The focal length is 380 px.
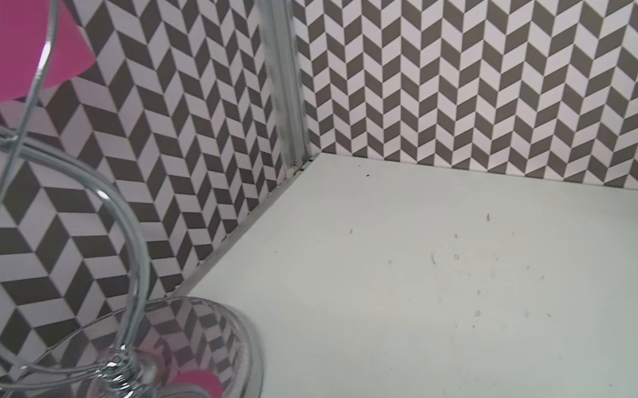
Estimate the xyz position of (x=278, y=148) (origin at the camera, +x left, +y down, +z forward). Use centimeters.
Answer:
(5.5, -7.1, 58.9)

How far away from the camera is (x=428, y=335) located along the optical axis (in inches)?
11.38

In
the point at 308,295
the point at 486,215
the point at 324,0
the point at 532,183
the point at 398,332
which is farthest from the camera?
the point at 324,0

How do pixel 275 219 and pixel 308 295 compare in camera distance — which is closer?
pixel 308 295

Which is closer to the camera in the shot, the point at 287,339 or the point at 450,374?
the point at 450,374

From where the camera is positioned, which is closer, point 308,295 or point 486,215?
point 308,295

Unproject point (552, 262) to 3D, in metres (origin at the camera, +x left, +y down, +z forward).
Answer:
(-0.224, 0.057, 0.336)

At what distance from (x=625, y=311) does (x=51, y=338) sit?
0.46 m

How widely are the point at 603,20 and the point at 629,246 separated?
0.773 ft

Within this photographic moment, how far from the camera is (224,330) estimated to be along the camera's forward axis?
1.007ft

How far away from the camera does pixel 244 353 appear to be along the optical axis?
0.29 meters

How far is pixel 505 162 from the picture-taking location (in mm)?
501

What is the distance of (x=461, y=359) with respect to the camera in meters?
0.27

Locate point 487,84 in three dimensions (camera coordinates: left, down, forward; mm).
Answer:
(-219, -137, 465)

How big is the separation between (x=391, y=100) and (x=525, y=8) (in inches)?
7.65

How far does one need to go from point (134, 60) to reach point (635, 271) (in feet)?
1.60

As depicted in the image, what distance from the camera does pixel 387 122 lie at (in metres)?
0.55

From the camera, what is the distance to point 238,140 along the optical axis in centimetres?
50.3

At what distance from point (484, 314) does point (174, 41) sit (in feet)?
1.23

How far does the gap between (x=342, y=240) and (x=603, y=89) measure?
0.35 m

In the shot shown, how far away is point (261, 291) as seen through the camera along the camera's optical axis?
0.35m

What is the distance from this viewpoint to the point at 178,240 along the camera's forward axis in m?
0.43

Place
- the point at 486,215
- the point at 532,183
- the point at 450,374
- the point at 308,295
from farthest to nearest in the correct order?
the point at 532,183
the point at 486,215
the point at 308,295
the point at 450,374
